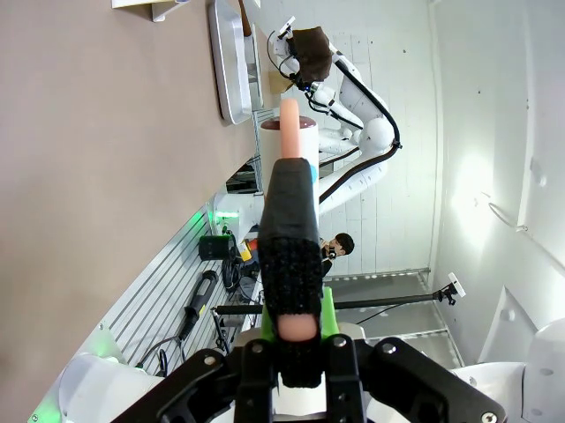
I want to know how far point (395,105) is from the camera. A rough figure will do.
370 cm

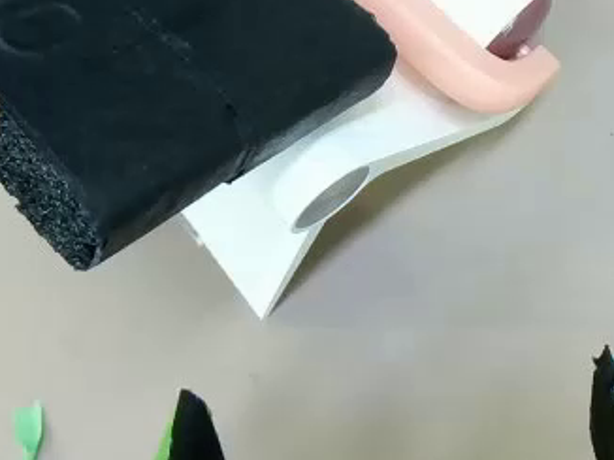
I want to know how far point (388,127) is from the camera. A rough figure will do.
17 cm

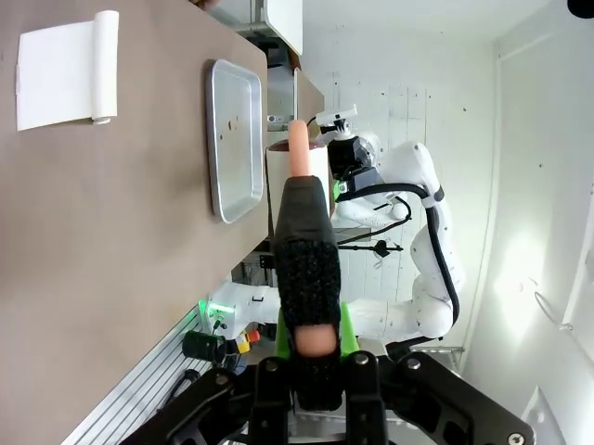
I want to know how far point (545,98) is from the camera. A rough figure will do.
217 cm

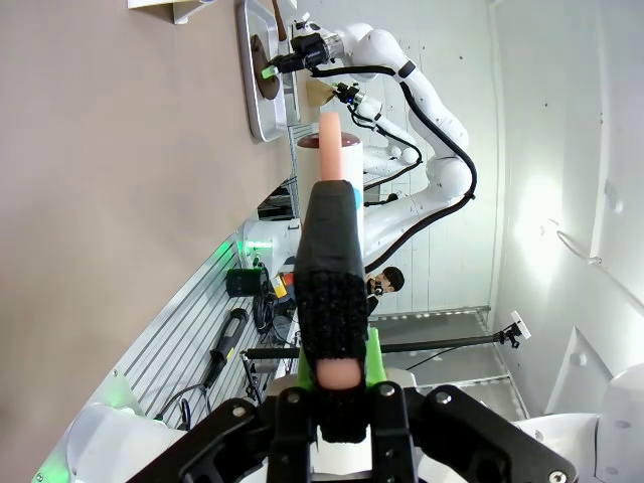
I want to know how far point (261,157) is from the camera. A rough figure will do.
84 cm

